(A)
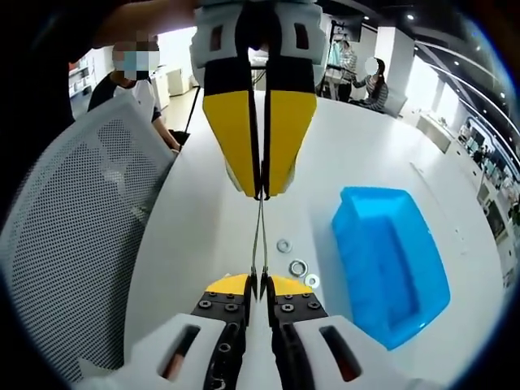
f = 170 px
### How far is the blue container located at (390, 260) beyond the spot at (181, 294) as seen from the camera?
0.027 metres

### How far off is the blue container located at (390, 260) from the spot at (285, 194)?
0.169 metres

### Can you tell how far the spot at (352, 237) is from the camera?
0.149 metres

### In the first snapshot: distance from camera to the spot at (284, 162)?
0.070 metres

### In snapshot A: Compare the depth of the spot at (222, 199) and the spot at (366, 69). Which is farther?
the spot at (366, 69)

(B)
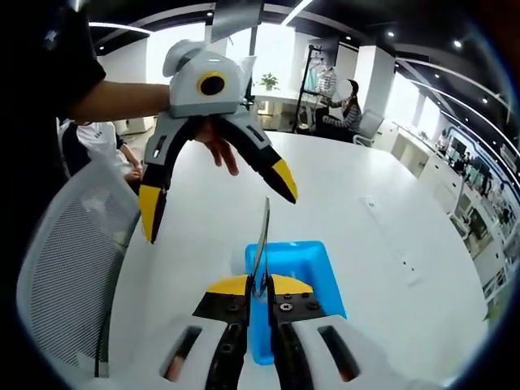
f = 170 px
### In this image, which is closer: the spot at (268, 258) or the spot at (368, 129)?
the spot at (268, 258)

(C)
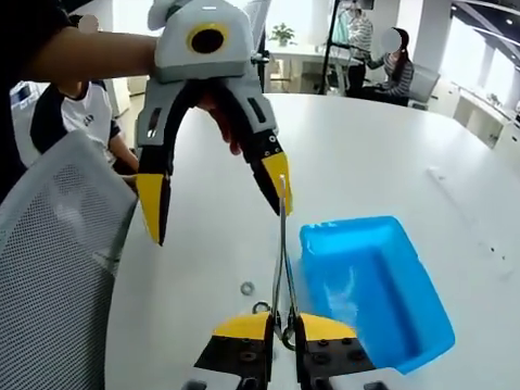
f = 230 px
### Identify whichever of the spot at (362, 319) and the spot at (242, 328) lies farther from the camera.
the spot at (362, 319)

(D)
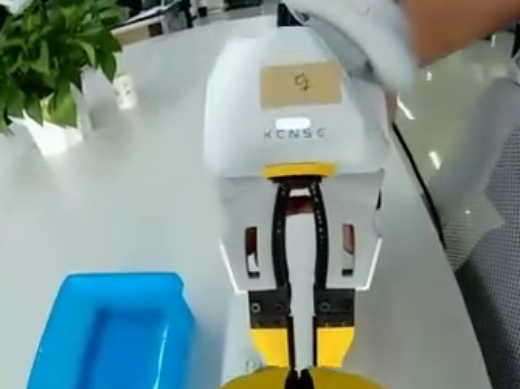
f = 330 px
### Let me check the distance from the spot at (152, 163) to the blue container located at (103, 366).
0.314 metres

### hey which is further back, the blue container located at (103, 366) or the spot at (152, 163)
the spot at (152, 163)

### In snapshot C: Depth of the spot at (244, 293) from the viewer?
0.227 metres

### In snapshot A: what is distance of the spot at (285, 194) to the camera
0.229 metres

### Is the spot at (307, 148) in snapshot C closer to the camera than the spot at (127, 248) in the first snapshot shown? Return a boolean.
false

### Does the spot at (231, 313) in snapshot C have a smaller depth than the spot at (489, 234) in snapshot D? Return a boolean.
true

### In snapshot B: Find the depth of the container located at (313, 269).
0.259 metres

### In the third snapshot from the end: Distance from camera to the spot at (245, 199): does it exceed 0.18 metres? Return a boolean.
true

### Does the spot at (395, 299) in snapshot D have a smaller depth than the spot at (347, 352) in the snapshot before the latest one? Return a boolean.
false

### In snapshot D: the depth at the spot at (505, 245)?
0.232 metres

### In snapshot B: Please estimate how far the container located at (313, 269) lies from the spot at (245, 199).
0.211 metres

